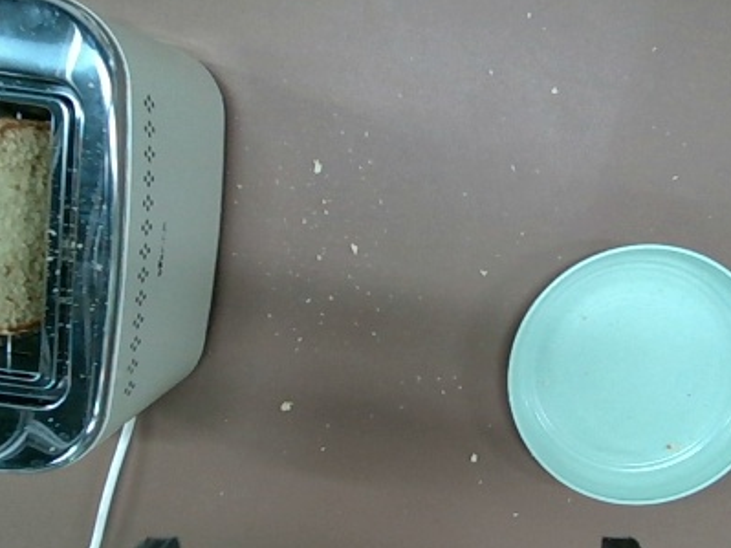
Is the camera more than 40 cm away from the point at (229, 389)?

Yes

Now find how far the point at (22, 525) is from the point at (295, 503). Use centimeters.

22.1

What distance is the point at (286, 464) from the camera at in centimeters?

56.4

